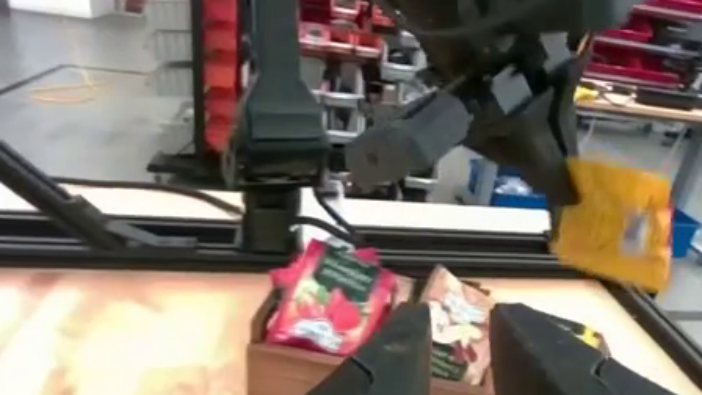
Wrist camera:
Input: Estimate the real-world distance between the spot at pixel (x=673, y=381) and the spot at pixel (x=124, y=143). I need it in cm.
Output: Somewhere around 296 cm.
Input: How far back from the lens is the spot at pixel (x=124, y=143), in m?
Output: Close to 2.91 m.
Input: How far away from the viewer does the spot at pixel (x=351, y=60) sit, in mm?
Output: I'd say 2006 mm.
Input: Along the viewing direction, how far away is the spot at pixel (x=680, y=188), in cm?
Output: Roughly 272 cm from the viewpoint.
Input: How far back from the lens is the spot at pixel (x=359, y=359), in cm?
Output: Maybe 7 cm.
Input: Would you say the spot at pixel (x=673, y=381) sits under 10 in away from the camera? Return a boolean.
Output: False
